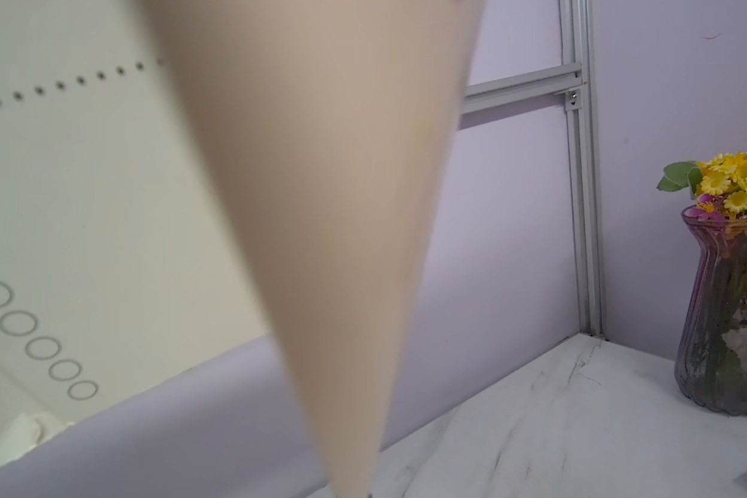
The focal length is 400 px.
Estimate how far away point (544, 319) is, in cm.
68.1
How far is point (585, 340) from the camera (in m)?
0.665
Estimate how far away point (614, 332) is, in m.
0.696
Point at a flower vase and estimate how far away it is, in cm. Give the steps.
Location: (733, 375)
Endpoints: (735, 414), (744, 218)
Size in the image = sqrt((744 - 735)**2 + (414 - 218)**2) = 196 px
Actual size ~ 20.9 cm
Depth = focal length * actual size / size in the image = 400 * 20.9 / 196 = 42.7 cm
